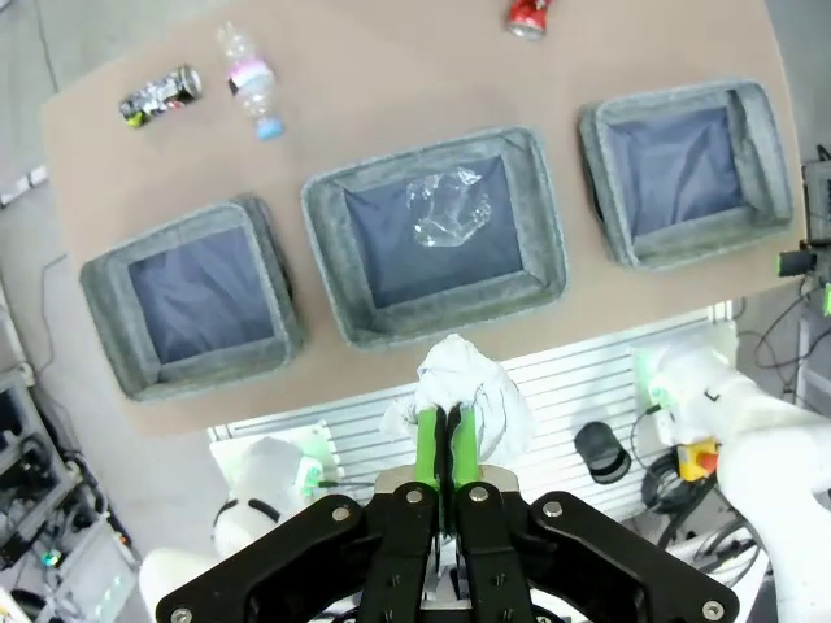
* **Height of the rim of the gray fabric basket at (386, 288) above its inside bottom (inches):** 2.8 inches
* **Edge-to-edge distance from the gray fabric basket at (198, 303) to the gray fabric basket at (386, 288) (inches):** 2.0 inches
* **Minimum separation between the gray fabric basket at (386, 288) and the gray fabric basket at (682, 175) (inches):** 2.4 inches
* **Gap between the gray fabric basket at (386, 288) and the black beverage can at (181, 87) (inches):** 8.1 inches
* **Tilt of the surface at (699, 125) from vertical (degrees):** 88 degrees
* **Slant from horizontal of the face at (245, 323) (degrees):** 1 degree
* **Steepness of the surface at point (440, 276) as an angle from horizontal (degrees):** 2 degrees
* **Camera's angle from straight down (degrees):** 16 degrees
